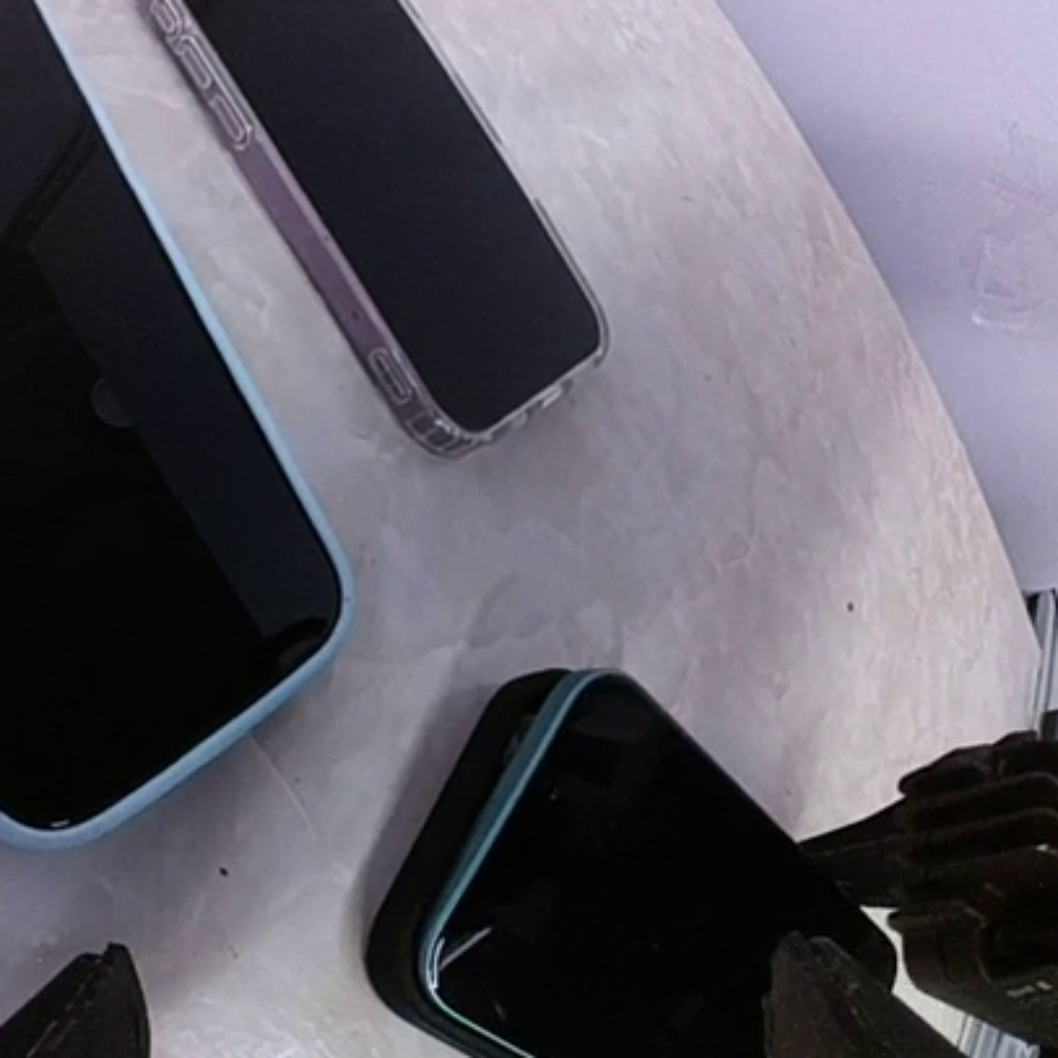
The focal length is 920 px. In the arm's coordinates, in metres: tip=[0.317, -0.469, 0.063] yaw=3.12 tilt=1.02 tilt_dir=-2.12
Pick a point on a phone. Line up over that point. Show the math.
Phone: pixel (84, 565)
Going straight down, the gripper lands at: (235, 967)
Gap right in the image ≈ -0.033 m
Gap up in the image ≈ 0.057 m
Image right, in the arm's axes = (cos(yaw), sin(yaw)) = (cos(3.12), sin(3.12)) = (-1.000, 0.022)
Image up, in the arm's axes = (-sin(yaw), cos(yaw)) = (-0.022, -1.000)
Move = gap right * image right + gap up * image up = -0.033 * (-1.000, 0.022) + 0.057 * (-0.022, -1.000) = (0.032, -0.058) m
New position = tip + move = (0.317, -0.469) + (0.032, -0.058) = (0.349, -0.527) m
Distance to move = sqrt(0.032^2 + (-0.058)^2) = 0.066 m
Lined up to begin with (within 0.02 m)? 0.066 >= 0.02, so no
